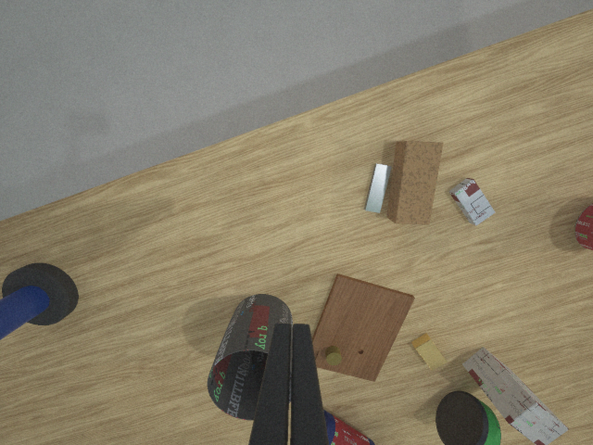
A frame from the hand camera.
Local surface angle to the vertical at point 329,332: 90 degrees
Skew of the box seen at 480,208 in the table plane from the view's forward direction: 37 degrees
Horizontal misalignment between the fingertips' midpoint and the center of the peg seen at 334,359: 236 millimetres
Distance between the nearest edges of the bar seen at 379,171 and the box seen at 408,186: 4 millimetres
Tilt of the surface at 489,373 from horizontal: 90 degrees
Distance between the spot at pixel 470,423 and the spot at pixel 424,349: 118 millimetres
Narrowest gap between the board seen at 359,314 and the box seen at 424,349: 31 millimetres
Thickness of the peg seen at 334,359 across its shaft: 23 millimetres
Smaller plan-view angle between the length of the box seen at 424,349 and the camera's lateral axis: 53 degrees
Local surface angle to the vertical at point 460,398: 0 degrees
